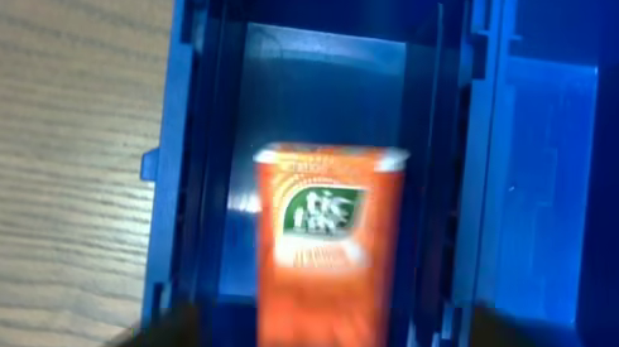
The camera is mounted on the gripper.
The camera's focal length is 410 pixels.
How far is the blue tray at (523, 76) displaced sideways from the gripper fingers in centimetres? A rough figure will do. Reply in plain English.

Should be 9 cm right.

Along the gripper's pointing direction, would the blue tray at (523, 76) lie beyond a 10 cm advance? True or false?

true

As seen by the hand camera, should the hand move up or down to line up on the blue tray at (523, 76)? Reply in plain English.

Shift up.

